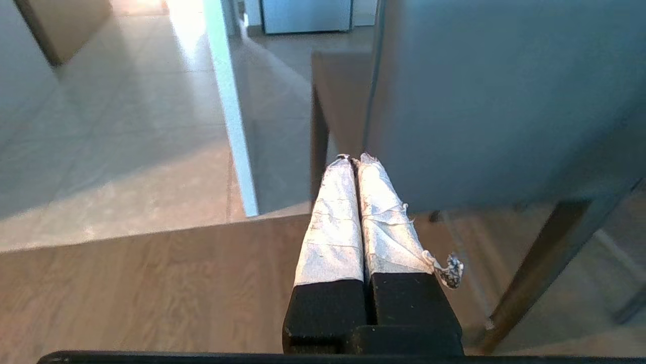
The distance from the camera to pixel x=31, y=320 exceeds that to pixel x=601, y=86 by 53 cm.
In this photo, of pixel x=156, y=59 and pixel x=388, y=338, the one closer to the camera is pixel x=388, y=338.
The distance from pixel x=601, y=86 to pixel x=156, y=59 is 225 cm.
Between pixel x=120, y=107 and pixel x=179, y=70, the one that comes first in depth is pixel x=120, y=107.
